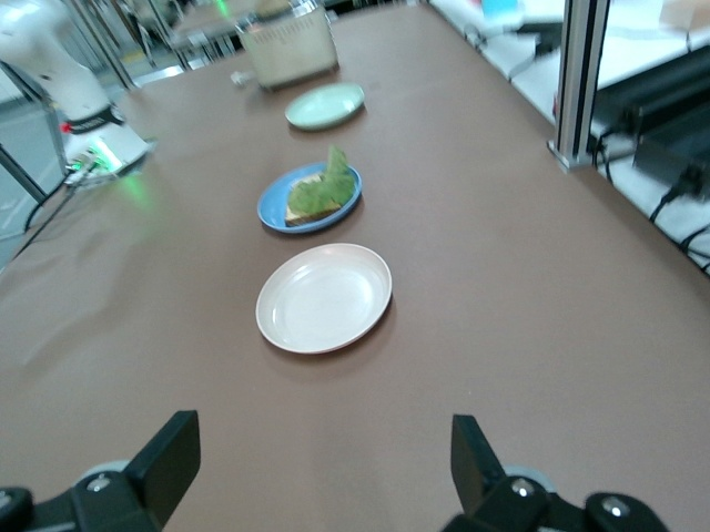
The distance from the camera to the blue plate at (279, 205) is 31.7 inches.
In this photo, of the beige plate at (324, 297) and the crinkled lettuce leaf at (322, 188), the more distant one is the crinkled lettuce leaf.
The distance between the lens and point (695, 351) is 17.5 inches.
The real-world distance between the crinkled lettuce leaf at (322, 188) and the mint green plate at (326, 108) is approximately 15.7 inches.
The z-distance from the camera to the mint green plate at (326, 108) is 42.2 inches.
